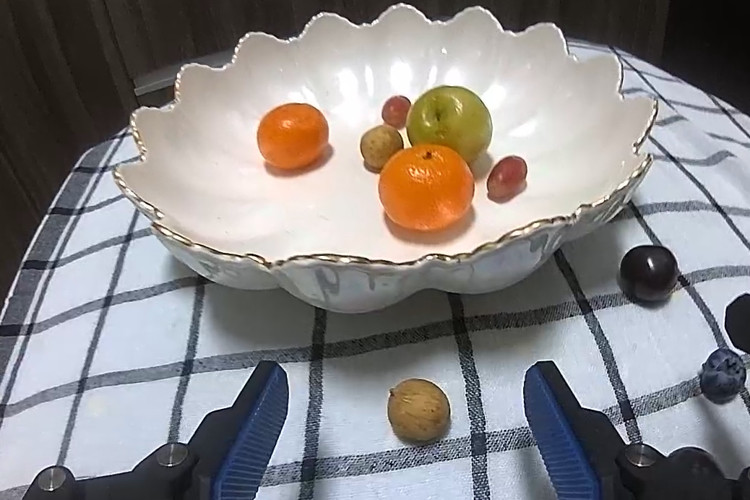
the green apple camera distance:
22.5 centimeters
the blueberry camera distance:
14.1 centimeters
the white scalloped bowl camera distance:
13.5 centimeters
the brown round fruit camera distance:
14.3 centimeters
the dark plum camera distance:
17.9 centimeters
grip width for the brown round fruit:
2.2 centimeters
